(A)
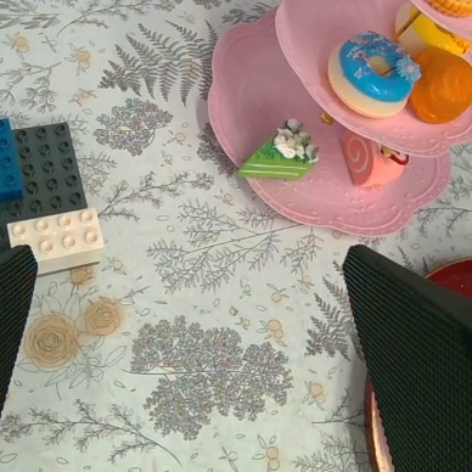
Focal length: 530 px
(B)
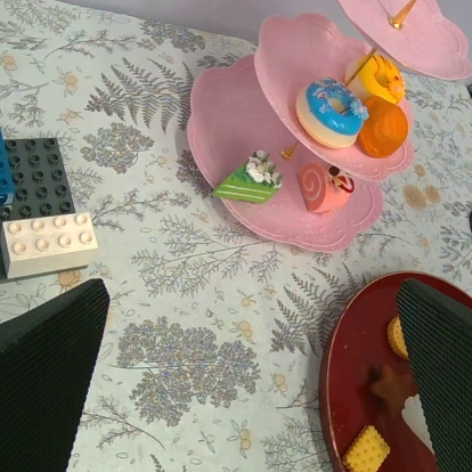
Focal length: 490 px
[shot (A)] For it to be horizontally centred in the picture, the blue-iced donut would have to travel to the left.
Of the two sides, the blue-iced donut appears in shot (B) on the right.
